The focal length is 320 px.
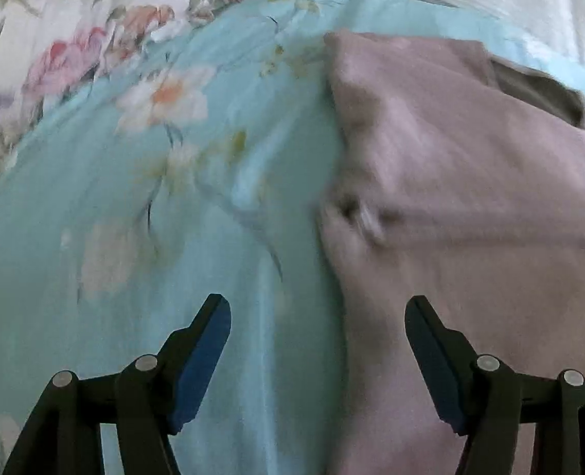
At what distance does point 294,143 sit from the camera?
21.1 centimetres

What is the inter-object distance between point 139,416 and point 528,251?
208 millimetres

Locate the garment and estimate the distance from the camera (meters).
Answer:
[504, 231], 0.165 meters

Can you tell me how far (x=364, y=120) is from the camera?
7.99 inches

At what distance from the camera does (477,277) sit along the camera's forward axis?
15.1 centimetres

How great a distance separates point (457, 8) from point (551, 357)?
454 millimetres

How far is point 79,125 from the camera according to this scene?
22.5 centimetres

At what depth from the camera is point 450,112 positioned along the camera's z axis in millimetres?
224

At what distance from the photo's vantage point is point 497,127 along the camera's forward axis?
216 mm

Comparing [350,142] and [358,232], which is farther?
[350,142]

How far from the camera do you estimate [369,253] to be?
6.52 inches

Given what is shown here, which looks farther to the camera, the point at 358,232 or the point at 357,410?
the point at 358,232

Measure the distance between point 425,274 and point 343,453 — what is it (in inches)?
3.84

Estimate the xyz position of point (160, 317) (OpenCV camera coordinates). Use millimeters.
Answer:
(-66, 41, 147)

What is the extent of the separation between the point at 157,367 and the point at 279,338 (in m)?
0.08

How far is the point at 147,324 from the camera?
5.68 inches

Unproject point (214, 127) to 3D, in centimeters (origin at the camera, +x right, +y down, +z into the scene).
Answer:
(-5.8, -8.0, 22.0)

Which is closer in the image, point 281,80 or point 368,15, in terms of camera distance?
point 281,80
